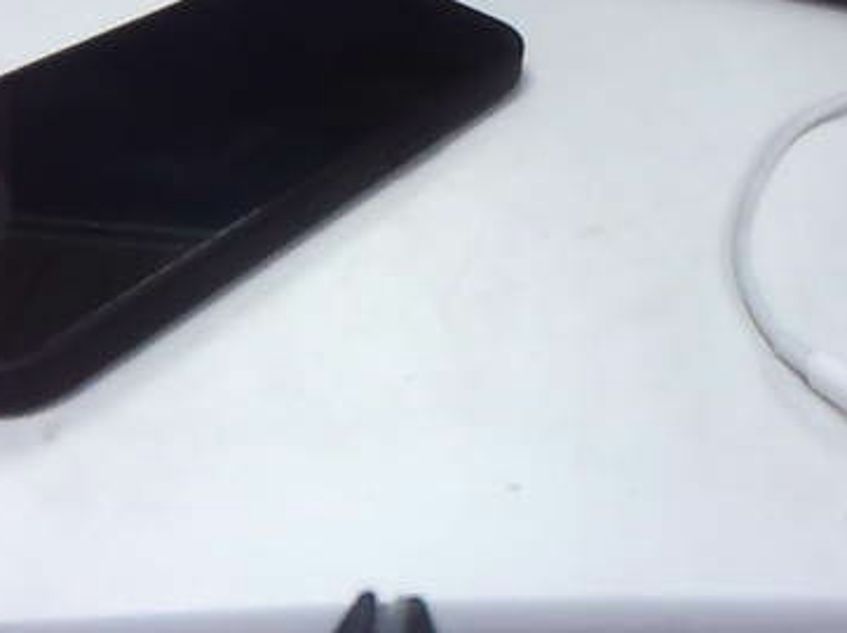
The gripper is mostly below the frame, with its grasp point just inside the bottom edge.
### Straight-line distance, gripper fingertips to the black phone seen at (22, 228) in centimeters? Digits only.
14.3

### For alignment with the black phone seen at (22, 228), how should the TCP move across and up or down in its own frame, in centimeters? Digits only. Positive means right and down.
[-8.4, 2.9]

